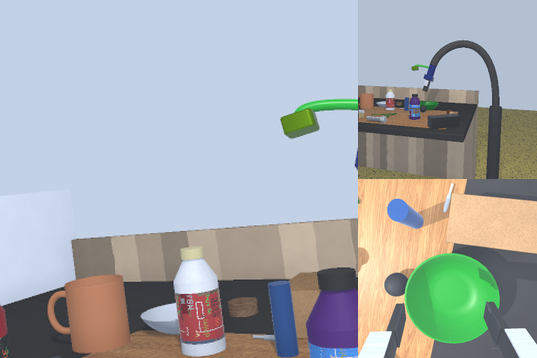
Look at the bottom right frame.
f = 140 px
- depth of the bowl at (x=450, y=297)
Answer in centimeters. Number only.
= 27.0
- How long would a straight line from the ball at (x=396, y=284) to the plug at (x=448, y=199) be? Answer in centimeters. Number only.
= 16.5
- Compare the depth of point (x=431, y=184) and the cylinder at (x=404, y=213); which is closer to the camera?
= cylinder at (x=404, y=213)
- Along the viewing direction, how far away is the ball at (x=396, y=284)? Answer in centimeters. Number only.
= 23.2
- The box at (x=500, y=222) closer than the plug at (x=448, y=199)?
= Yes
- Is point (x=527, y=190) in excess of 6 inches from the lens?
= Yes
